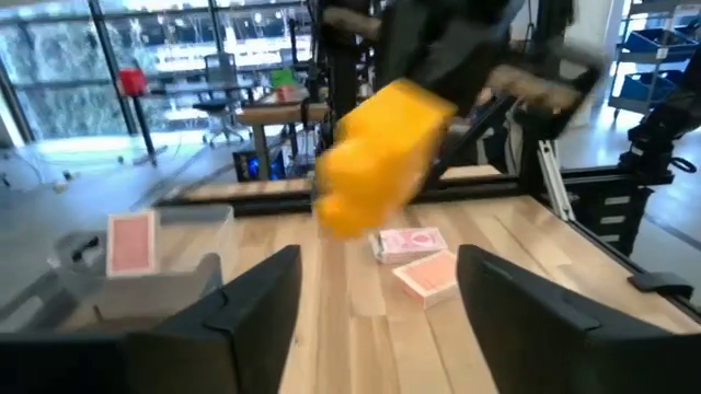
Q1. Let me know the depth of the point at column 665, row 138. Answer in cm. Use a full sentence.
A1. Seen from the camera, the point at column 665, row 138 lies at a depth of 65.2 centimeters.

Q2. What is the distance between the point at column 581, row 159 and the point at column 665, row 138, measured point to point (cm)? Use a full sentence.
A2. The Euclidean distance from the point at column 581, row 159 to the point at column 665, row 138 measures 281.8 centimeters.

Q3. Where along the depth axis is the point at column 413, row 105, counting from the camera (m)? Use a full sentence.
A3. The z-distance from the camera to the point at column 413, row 105 is 0.180 meters.

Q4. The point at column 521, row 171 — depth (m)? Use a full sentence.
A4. Along the camera's viewing axis, the point at column 521, row 171 is 0.679 meters out.

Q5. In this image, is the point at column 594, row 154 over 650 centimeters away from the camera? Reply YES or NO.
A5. NO

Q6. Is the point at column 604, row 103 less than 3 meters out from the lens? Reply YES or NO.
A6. NO

